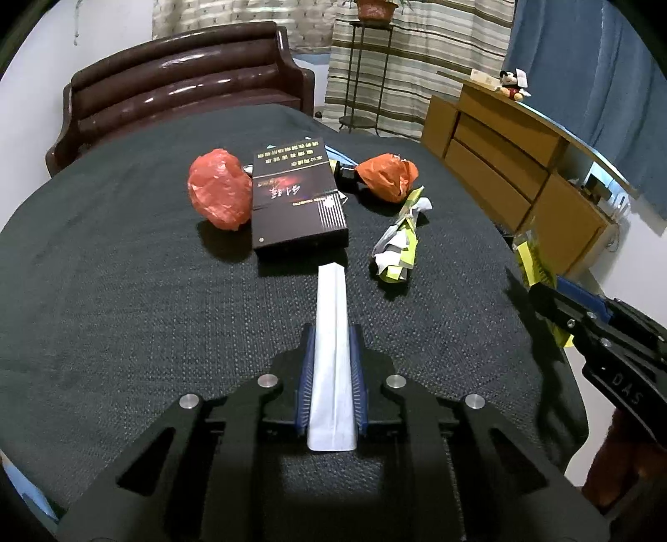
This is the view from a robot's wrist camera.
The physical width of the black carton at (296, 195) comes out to 2 inches.
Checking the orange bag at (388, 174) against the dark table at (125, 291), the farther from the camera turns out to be the orange bag.
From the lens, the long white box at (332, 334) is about 4 inches away.
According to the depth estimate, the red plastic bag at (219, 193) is 5 inches from the camera.
